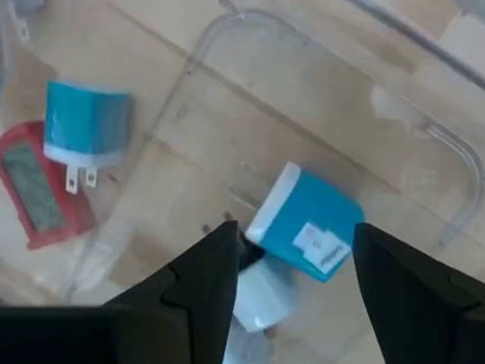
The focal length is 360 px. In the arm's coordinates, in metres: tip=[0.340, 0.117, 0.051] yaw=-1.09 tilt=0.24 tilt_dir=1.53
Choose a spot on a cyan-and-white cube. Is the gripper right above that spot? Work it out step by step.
Cyan-and-white cube: at (304, 231)
Spot straight below the gripper: (306, 209)
Offset right in the image ≈ 0.000 m
Offset up in the image ≈ -0.008 m
Image right, in the arm's axes = (cos(yaw), sin(yaw)) = (cos(-1.09), sin(-1.09)) = (0.462, -0.887)
Image up, in the arm's axes = (-sin(yaw), cos(yaw)) = (0.887, 0.462)
Move = offset right × image right + offset up × image up = 0.000 × (0.462, -0.887) + (-0.008) × (0.887, 0.462) = (-0.007, -0.004) m
New position = tip + move = (0.340, 0.117) + (-0.007, -0.004) = (0.333, 0.113) m
Distance to move = √((-0.007)² + (-0.004)²) = 0.008 m
Lined up (within 0.02 m)? 0.008 < 0.02, so yes
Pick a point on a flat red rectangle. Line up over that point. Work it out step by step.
Flat red rectangle: at (33, 191)
Spot straight below the gripper: (306, 209)
Offset right in the image ≈ -0.141 m
Offset up in the image ≈ -0.007 m, after correcting for the viewing angle (in raw pixels, the point is above the landing spot)
Image right, in the arm's axes = (cos(yaw), sin(yaw)) = (cos(-1.09), sin(-1.09)) = (0.462, -0.887)
Image up, in the arm's axes = (-sin(yaw), cos(yaw)) = (0.887, 0.462)
Move = offset right × image right + offset up × image up = -0.141 × (0.462, -0.887) + (-0.007) × (0.887, 0.462) = (-0.071, 0.122) m
New position = tip + move = (0.340, 0.117) + (-0.071, 0.122) = (0.269, 0.239) m
Distance to move = √((-0.071)² + 0.122²) = 0.141 m
Lined up before moving (within 0.02 m)? 0.141 ≥ 0.02, so no
